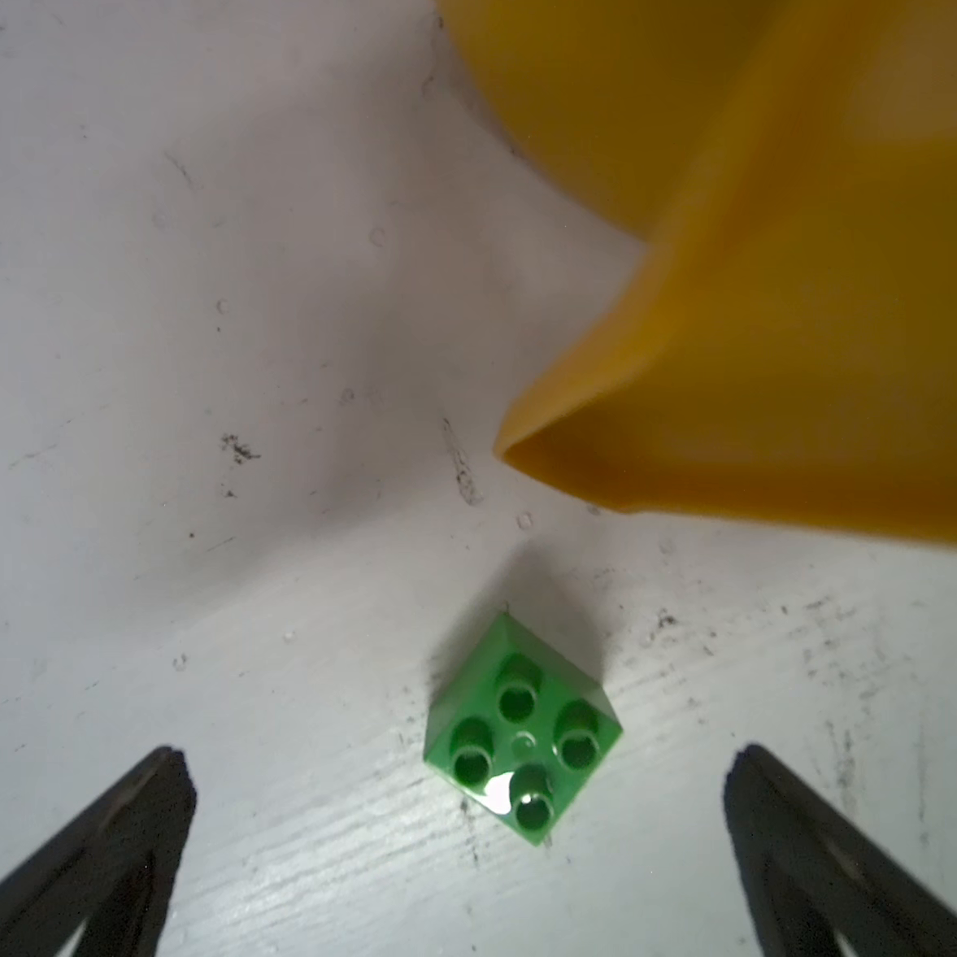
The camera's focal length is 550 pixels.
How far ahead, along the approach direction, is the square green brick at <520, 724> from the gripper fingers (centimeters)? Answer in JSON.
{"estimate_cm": 1.8}

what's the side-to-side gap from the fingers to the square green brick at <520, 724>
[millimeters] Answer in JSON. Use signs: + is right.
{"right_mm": 12}

